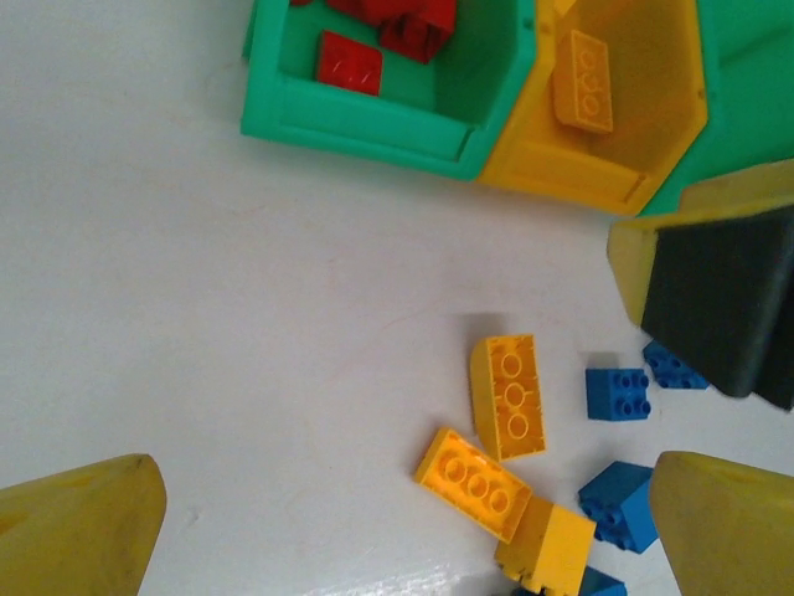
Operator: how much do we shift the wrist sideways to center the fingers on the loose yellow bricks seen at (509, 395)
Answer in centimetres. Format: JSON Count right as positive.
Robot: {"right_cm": 5.8}
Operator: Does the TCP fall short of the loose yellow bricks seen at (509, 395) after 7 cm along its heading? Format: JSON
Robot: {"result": true}
